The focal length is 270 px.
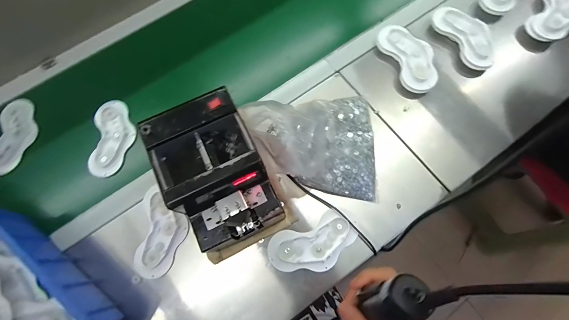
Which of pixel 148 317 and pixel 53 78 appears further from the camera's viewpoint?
pixel 53 78

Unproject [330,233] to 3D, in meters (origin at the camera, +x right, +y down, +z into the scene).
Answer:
(0.075, 0.119, 0.437)

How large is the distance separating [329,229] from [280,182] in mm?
114

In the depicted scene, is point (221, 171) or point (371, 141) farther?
point (371, 141)

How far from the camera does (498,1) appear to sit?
543mm

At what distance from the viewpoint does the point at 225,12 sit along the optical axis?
67.5 centimetres

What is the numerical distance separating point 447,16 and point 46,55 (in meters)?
0.828

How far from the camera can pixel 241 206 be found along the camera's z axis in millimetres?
353

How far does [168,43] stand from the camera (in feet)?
2.127

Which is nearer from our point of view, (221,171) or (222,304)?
(221,171)

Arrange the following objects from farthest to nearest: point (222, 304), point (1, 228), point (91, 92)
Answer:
1. point (222, 304)
2. point (91, 92)
3. point (1, 228)

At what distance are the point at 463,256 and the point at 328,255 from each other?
987 millimetres

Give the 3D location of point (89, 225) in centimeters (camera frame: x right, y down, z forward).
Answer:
(-34.0, 11.5, 46.9)

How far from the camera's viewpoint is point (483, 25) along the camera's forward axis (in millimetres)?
525

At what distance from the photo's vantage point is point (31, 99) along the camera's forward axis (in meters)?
0.559

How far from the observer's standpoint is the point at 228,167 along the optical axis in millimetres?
326

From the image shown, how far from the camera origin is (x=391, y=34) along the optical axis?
1.734ft

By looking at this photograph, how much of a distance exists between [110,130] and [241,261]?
451 millimetres

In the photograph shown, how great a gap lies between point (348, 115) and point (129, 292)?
1.512 feet

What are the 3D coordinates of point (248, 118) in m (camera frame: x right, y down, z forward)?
(-0.061, -0.071, 0.461)

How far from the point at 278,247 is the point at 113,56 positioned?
55.2cm

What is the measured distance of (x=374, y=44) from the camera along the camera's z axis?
0.538 meters

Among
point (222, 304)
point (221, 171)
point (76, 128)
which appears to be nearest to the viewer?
point (221, 171)
